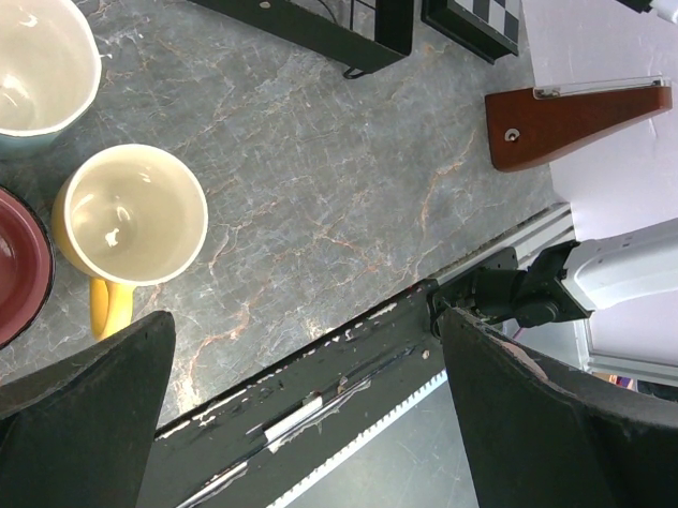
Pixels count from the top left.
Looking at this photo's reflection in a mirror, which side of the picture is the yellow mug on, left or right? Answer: right
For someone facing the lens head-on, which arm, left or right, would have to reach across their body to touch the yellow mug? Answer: left
